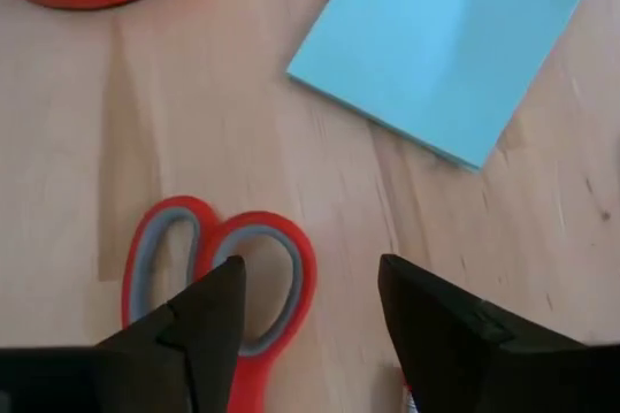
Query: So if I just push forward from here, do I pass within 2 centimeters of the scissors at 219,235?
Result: Nope
